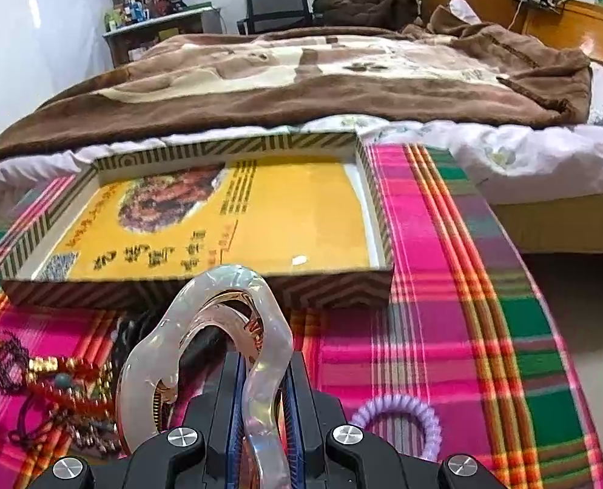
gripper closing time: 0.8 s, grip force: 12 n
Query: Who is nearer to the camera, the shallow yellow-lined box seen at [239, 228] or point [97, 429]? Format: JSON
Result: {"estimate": "point [97, 429]"}
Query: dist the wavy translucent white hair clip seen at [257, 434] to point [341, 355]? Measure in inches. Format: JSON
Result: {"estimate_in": 5.1}
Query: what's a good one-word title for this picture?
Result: bedroom
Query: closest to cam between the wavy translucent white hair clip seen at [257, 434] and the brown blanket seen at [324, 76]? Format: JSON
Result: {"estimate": "wavy translucent white hair clip"}
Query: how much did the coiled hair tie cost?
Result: can't tell from the photo
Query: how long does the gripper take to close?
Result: the gripper takes 0.8 s to close.
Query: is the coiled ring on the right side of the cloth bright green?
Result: no, the coiled ring is light purple.
